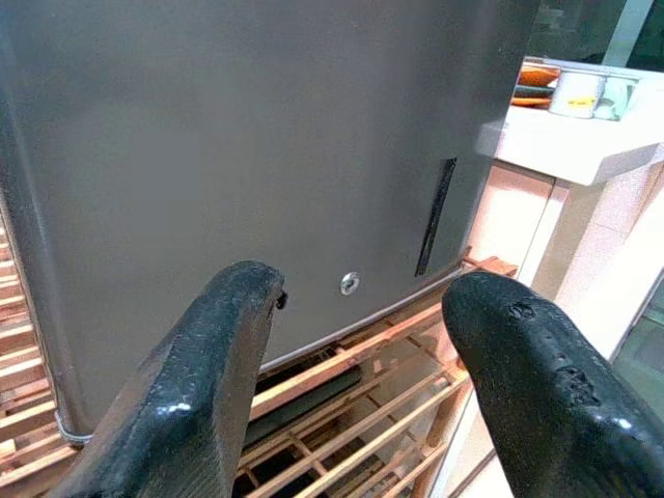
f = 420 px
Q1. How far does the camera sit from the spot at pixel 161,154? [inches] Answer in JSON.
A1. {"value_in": 7.6}

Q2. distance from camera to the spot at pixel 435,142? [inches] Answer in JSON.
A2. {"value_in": 12.9}

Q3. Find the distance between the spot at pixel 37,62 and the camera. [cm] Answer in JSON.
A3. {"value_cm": 15.4}

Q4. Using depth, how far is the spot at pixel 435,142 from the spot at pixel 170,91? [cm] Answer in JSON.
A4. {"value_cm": 20.9}

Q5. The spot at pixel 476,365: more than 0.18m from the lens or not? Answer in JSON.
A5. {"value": false}

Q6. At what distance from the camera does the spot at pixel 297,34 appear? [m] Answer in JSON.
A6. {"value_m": 0.214}

